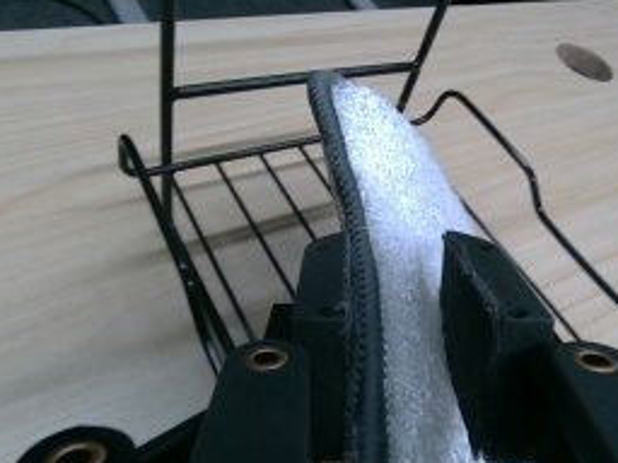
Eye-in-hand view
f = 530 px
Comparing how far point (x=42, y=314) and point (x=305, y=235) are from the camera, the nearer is point (x=42, y=314).
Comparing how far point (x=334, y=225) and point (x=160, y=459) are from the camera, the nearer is point (x=160, y=459).
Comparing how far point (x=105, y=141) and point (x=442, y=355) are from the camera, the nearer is point (x=442, y=355).
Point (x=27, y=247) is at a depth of 198 millimeters.
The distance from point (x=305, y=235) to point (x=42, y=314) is 103 millimeters.
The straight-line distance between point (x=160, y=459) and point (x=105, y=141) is 200 millimeters.
